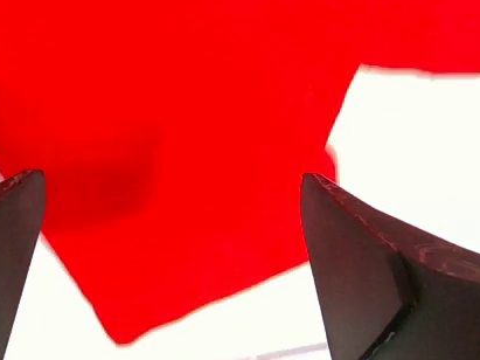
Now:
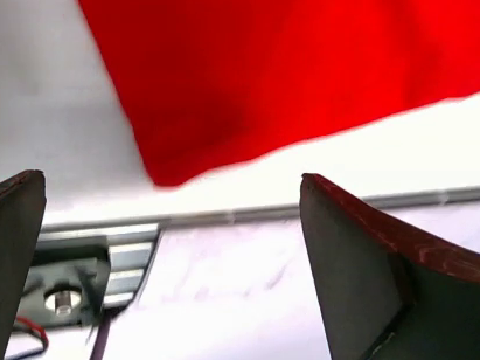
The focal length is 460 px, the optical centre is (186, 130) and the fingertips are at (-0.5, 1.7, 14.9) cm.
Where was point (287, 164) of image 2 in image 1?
[206, 326]
